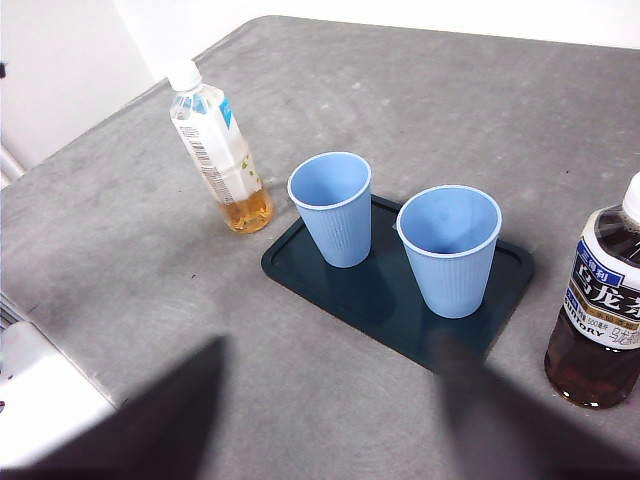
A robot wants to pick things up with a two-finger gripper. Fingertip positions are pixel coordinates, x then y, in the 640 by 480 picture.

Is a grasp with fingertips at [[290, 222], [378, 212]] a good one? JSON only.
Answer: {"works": true}

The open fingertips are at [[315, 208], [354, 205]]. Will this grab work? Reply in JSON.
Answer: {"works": false, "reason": "misses"}

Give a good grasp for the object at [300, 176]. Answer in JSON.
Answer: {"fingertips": [[292, 211], [377, 186]]}

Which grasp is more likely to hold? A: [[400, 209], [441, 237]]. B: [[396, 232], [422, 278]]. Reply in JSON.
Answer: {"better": "A", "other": "finger_hits_object"}

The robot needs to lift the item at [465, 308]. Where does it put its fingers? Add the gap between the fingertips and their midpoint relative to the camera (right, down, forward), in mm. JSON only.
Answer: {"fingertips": [[392, 257], [502, 269]], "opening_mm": 90, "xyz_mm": [99, 21, 380]}

